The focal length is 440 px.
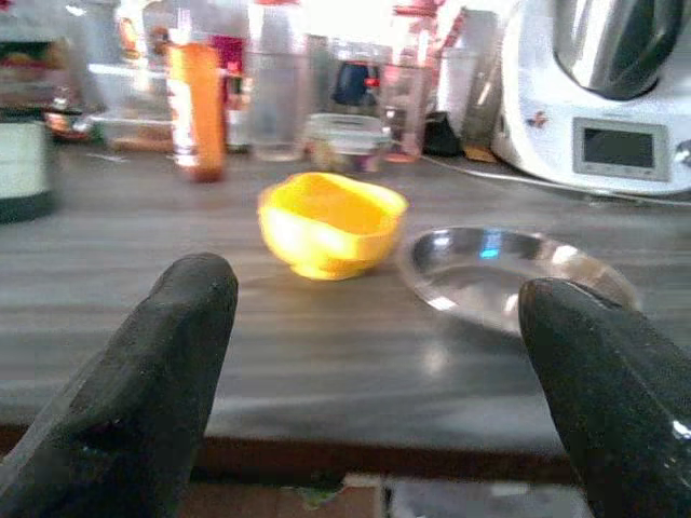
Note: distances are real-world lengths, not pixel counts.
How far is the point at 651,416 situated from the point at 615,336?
1.4 cm

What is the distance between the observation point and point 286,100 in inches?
24.59

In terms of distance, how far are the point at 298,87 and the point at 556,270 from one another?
0.446m

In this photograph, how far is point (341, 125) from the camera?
59.0 centimetres

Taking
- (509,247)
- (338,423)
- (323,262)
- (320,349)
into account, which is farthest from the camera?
(509,247)

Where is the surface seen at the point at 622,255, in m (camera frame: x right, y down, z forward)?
(0.261, 0.001, 0.413)

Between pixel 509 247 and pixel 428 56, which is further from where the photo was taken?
pixel 428 56

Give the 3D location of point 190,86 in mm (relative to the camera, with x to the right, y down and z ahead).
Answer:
(-171, -181, 469)

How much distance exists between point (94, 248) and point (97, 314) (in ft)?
0.331

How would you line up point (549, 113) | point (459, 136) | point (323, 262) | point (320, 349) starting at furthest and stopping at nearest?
point (459, 136) → point (549, 113) → point (323, 262) → point (320, 349)

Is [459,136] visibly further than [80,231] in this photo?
Yes

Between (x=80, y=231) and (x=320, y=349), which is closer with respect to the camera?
(x=320, y=349)

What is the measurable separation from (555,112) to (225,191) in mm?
457

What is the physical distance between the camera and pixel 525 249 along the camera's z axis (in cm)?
34.9

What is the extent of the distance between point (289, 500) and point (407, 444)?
845 mm

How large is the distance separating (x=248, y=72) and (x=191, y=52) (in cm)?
14.7

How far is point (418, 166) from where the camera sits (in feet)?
2.161

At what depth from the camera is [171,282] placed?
0.272ft

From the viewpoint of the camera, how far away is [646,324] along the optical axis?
0.239 feet

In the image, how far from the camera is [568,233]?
45.5 cm

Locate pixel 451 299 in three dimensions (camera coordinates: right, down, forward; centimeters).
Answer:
(7.1, 3.1, 30.2)

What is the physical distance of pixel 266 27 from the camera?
0.567 meters

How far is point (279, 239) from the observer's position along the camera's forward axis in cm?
31.5
